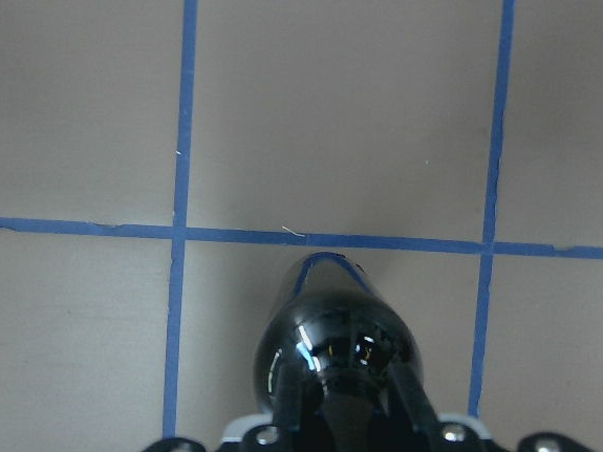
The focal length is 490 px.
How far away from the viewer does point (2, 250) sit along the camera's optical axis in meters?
0.37

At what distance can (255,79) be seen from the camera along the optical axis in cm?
36.8

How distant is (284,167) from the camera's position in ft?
1.23

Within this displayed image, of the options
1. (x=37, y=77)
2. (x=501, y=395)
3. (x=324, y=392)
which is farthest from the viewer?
(x=501, y=395)

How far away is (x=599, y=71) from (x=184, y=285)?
14.52 inches

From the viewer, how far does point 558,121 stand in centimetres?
38.0

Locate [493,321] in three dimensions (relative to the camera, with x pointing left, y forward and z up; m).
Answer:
(-0.154, 0.389, -0.077)

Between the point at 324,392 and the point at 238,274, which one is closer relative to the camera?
the point at 324,392

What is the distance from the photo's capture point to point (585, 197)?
1.265 ft

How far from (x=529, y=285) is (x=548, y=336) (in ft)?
0.15

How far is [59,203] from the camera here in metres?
0.37

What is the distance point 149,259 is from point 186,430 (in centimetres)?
13.8

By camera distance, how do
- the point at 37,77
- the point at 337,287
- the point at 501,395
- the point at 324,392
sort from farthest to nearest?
the point at 501,395, the point at 37,77, the point at 337,287, the point at 324,392

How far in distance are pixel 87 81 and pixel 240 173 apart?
13.2 cm

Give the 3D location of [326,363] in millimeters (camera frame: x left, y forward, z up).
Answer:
(-10, 194, -55)

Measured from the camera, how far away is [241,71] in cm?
36.7

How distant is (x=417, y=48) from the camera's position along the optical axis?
1.218 feet

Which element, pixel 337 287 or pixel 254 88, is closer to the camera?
pixel 337 287

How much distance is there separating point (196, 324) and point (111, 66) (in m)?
0.20

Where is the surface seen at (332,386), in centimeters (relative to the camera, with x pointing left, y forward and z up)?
(-1.2, 18.0, -5.9)

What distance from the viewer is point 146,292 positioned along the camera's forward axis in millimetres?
376

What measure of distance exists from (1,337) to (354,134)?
1.021 feet

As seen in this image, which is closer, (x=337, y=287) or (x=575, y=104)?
(x=337, y=287)
